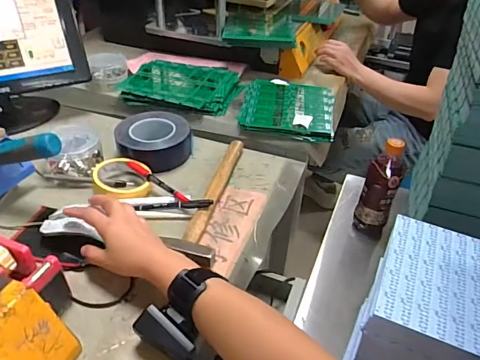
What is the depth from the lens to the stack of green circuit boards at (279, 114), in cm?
91.8
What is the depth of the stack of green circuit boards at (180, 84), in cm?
97.8
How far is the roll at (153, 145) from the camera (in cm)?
74.5
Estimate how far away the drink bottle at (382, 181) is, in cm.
73.5
